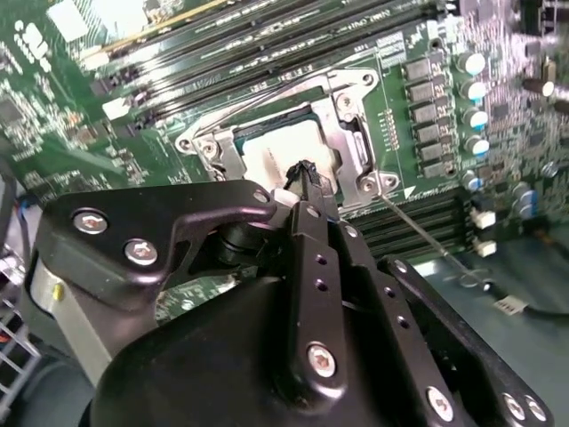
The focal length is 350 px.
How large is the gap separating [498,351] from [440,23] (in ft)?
0.503

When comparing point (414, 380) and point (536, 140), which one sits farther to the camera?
point (536, 140)

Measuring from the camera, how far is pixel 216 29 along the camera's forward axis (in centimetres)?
15.0

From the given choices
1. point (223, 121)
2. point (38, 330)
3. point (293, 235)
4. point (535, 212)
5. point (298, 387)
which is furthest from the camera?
point (535, 212)

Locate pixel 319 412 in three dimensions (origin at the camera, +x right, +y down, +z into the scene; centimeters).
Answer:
(0.6, 3.5, 6.1)

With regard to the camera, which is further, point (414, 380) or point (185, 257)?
point (185, 257)

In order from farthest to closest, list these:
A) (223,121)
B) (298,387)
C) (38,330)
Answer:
(223,121), (38,330), (298,387)

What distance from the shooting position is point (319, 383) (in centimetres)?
6.0

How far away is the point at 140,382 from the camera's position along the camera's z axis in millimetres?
54

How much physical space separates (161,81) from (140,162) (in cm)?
4.7

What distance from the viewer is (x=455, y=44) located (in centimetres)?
15.6

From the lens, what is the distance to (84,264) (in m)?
0.068

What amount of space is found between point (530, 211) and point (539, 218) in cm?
2.0

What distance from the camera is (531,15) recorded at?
14.8 cm

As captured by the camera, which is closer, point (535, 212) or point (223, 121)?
point (223, 121)

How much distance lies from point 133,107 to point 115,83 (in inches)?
0.49

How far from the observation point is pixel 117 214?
0.259 feet

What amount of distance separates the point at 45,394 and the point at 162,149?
19.9cm

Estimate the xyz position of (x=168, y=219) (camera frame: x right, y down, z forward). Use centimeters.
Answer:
(-2.8, 0.2, 8.6)

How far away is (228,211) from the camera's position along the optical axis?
0.103m

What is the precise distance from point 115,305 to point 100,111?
0.134m

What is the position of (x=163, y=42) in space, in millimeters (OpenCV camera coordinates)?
(-52, -73, 152)

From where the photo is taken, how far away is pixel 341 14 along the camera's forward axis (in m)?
0.148
